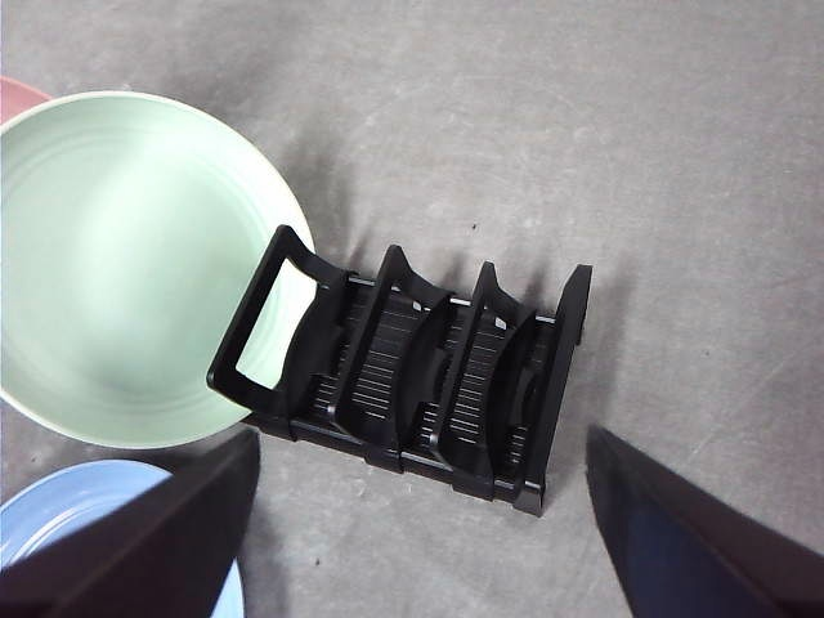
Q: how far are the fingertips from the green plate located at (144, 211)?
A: Close to 29.3 cm.
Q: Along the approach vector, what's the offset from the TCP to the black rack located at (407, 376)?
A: Estimated 20.2 cm.
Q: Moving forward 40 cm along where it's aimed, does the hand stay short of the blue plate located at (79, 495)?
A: No
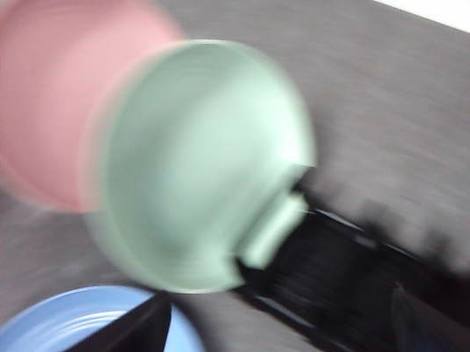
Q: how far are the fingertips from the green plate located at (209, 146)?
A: Close to 23.8 cm.
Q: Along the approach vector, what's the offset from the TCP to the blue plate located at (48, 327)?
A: Estimated 18.1 cm.
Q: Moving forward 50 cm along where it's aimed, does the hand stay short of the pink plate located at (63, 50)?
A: No
